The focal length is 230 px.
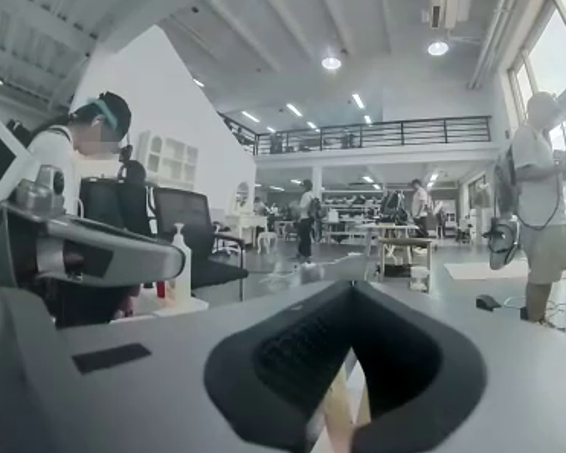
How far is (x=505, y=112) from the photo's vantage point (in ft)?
9.218

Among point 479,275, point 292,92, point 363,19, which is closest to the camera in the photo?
point 479,275

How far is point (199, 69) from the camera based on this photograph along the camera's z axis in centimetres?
573.1

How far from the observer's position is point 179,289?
0.905 meters

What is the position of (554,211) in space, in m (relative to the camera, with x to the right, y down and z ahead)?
(1.455, 0.022, 0.718)

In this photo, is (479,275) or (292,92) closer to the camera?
(479,275)

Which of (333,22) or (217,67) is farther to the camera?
(217,67)

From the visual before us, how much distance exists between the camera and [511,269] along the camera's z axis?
2.208 meters

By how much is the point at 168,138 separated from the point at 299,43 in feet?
12.699

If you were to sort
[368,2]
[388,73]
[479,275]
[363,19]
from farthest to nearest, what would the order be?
[388,73]
[363,19]
[368,2]
[479,275]

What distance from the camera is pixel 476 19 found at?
224.7cm

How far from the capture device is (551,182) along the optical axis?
0.714m

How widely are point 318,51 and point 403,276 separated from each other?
19.845ft

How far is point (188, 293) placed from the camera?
0.939 metres

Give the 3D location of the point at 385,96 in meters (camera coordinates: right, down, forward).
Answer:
(2.512, -3.324, 4.885)

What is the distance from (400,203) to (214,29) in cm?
601.7

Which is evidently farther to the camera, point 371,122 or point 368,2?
point 371,122

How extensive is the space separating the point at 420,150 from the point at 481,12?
3425 mm

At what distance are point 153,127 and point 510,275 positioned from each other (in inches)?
209.32

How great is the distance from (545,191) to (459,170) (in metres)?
4.700

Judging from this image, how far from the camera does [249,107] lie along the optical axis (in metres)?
6.664

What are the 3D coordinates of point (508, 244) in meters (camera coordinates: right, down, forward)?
(1.381, 0.208, 1.032)

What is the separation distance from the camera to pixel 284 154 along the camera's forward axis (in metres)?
6.182
